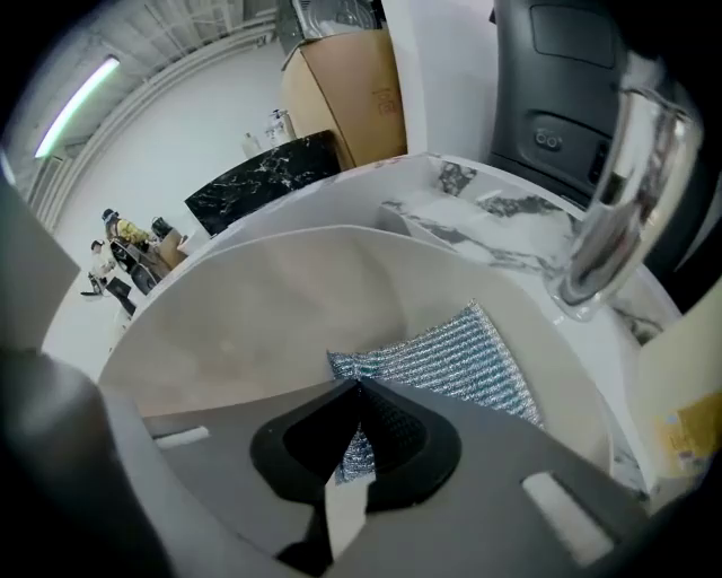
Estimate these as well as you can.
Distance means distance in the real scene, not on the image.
The distance of point (486, 201) from point (257, 149) is about 0.772 meters.
The camera is separated from point (486, 201) by 0.141 meters.
Point (301, 209) is at a depth of 0.152 meters.
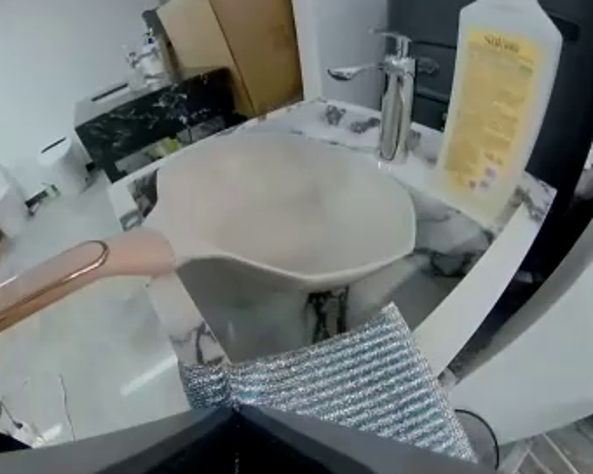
The distance of the tap at pixel (393, 91) from point (288, 122) is about 0.219 meters.
The camera is separated from point (14, 283) by 0.127 meters.
The tap at pixel (393, 91) is at a depth of 0.337 meters.
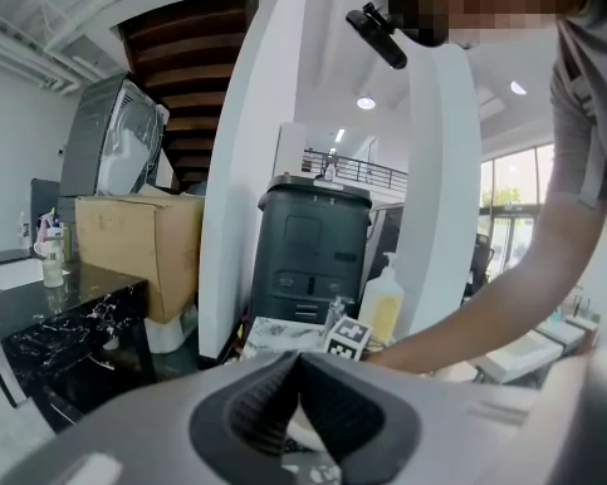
The distance of point (387, 153) from point (135, 216) is about 6.454 meters.
The camera is separated from the cardboard box at pixel (137, 251) by 0.535 meters.
The black bin at pixel (308, 251) is at a depth of 0.873 meters.
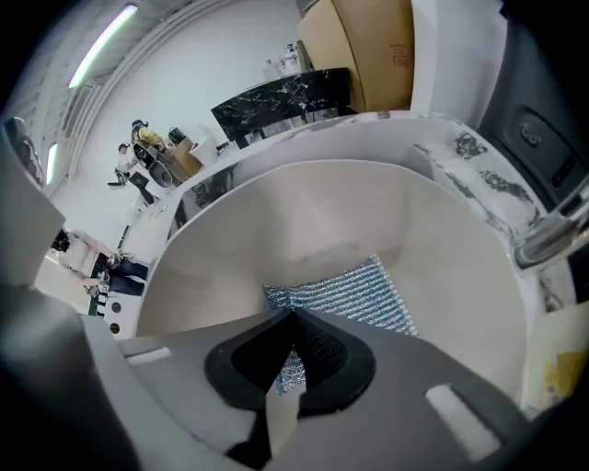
The distance of point (194, 212) from point (354, 153) is about 0.221 meters.
The camera is separated from point (194, 212) by 0.164 meters.
Point (244, 129) is at a depth of 0.440 meters.
